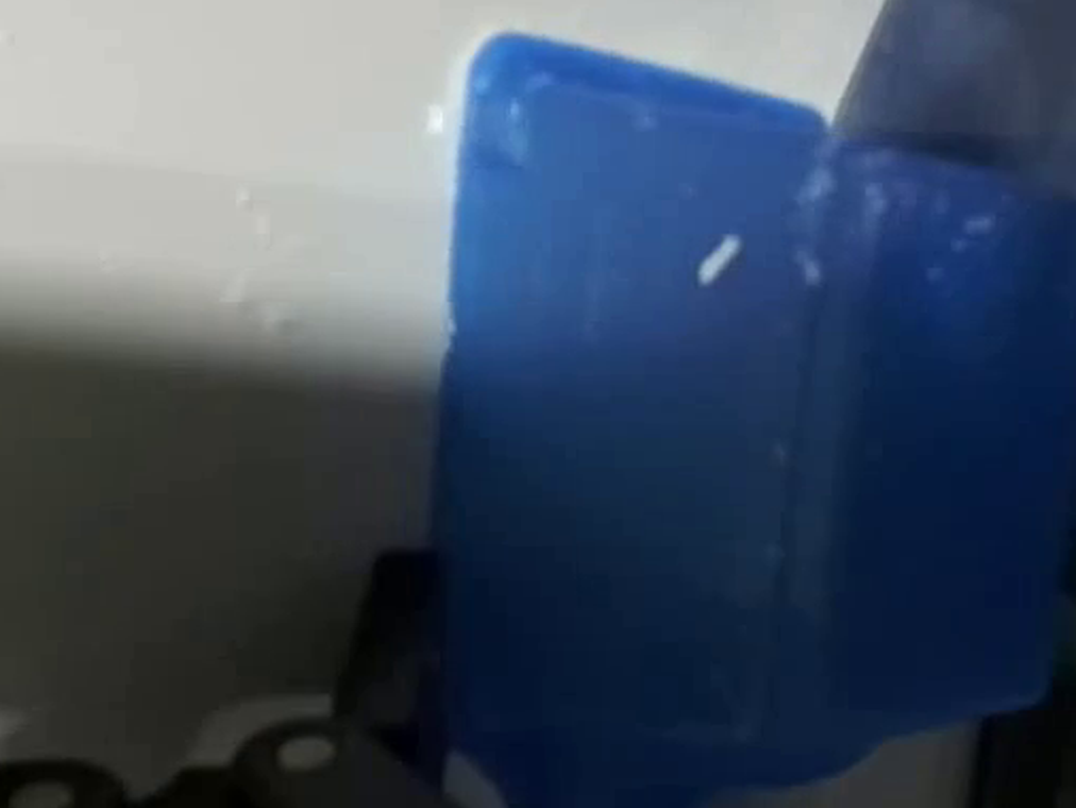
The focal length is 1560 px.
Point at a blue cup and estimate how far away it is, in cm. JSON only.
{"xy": [724, 445], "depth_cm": 15.1}
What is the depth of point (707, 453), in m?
0.151
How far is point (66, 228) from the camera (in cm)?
13.4
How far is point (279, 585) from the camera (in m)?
0.153
